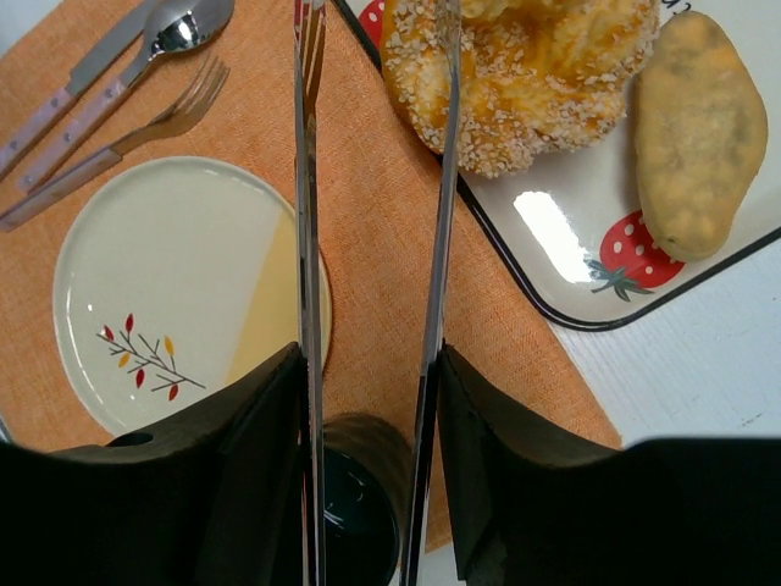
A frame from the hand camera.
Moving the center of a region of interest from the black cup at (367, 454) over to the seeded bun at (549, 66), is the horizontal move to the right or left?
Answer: right
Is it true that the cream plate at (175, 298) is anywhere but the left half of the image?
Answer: no
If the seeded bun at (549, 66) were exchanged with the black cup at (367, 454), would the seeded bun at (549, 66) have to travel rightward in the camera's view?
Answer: no
